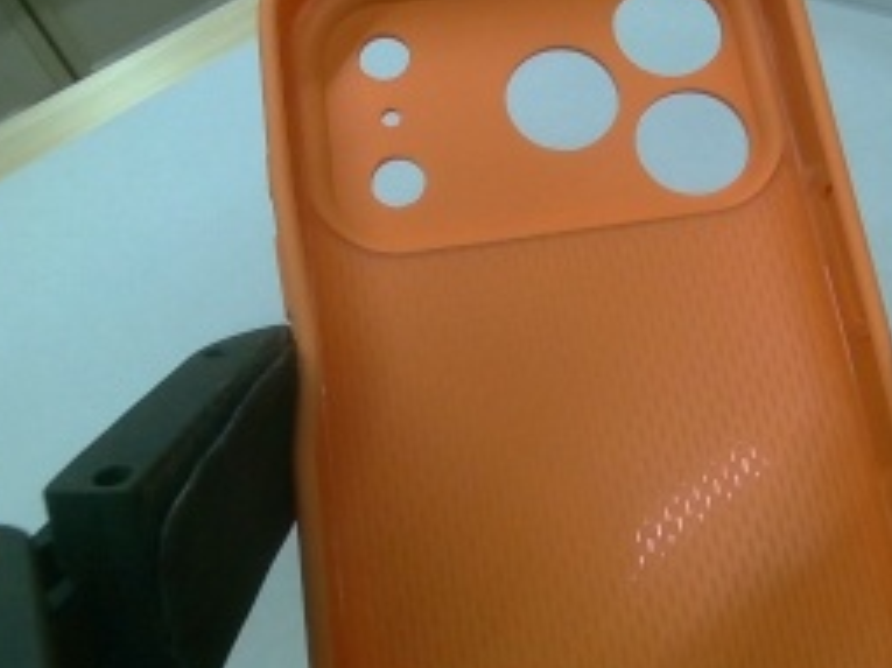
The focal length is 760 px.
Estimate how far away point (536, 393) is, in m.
0.092
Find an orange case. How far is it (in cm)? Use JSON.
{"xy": [620, 557], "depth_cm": 8.7}
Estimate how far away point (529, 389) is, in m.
0.092
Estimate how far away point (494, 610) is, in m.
0.086
